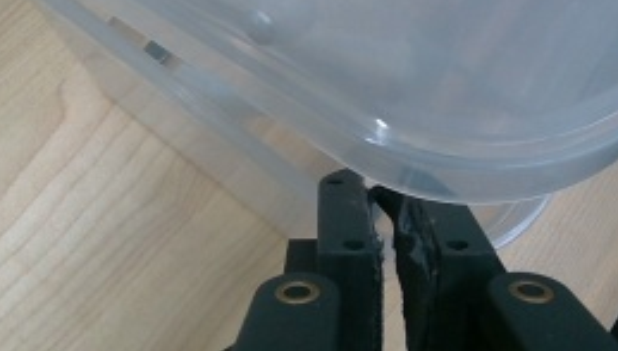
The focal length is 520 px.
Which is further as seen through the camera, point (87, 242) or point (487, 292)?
point (87, 242)

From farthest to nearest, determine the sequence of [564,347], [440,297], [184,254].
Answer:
1. [184,254]
2. [440,297]
3. [564,347]

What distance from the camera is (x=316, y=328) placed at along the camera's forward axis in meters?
0.068

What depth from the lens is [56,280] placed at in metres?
0.213

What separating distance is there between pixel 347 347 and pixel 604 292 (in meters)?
0.185

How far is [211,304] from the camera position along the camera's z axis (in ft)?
0.693

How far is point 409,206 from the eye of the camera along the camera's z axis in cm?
10.6

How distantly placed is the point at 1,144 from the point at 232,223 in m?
0.104

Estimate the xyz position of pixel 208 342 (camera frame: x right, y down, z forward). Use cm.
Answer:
(-4.0, 6.7, 20.7)

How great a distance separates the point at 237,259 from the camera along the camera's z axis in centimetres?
21.7

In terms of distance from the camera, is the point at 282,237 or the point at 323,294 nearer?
the point at 323,294

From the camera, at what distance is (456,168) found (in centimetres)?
9.8

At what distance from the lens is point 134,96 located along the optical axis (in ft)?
0.726

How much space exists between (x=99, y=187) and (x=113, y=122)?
1.16 inches

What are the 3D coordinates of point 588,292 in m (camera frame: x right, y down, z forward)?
(0.123, 0.051, 0.217)

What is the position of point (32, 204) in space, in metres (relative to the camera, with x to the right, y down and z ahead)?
(-0.114, 0.012, 0.222)

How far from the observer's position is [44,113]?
0.234 metres

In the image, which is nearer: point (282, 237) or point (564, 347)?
point (564, 347)

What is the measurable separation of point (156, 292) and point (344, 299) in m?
0.148

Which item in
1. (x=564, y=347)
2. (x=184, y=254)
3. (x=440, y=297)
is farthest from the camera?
(x=184, y=254)

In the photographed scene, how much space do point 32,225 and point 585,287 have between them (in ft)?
0.780

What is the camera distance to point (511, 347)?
64mm

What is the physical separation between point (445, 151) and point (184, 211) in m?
0.148
